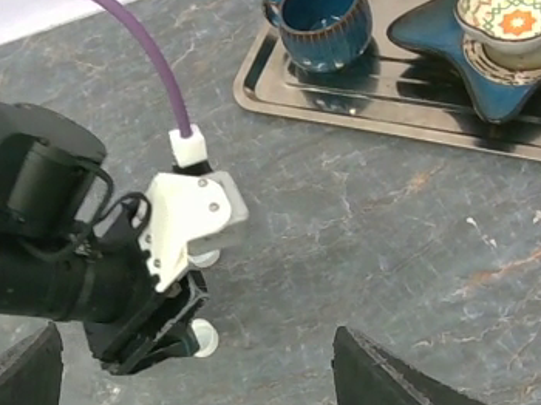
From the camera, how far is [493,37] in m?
0.523

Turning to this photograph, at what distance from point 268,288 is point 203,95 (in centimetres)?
24.1

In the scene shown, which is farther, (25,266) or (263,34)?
(263,34)

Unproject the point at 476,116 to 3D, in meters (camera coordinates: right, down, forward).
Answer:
(0.174, -0.072, 0.545)

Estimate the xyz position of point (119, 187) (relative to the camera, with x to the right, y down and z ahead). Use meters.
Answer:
(-0.159, -0.015, 0.629)

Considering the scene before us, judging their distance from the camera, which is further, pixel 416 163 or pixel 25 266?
pixel 416 163

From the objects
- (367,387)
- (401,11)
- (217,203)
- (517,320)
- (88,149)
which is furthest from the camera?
(401,11)

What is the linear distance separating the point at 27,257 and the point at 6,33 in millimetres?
610

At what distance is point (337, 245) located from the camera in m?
0.525

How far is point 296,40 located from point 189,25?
19.1 cm

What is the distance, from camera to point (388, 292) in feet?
1.614

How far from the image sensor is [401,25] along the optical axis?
57.0 centimetres

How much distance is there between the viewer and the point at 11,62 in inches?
31.14

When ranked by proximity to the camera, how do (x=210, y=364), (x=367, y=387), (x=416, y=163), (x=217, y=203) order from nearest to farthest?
1. (x=367, y=387)
2. (x=217, y=203)
3. (x=210, y=364)
4. (x=416, y=163)

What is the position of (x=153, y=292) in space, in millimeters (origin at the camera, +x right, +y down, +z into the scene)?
(-72, 55, 363)

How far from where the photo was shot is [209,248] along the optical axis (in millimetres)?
363

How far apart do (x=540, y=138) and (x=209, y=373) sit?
1.087ft

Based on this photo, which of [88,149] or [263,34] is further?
[263,34]

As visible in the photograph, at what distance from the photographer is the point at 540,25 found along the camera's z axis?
1.736 ft

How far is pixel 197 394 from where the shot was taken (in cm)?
49.4

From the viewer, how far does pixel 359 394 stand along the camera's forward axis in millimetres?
124

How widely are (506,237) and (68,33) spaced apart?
1.923 feet

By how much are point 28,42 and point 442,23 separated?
533 millimetres
